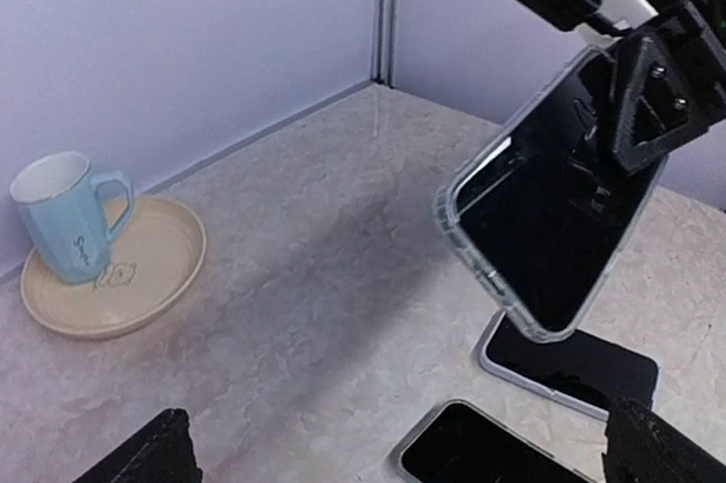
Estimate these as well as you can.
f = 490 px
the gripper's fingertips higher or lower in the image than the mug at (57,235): lower
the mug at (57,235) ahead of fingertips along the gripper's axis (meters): 0.249
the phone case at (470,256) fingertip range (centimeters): 8.1
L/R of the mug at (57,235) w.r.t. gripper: left
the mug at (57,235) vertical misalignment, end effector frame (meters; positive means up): -0.103
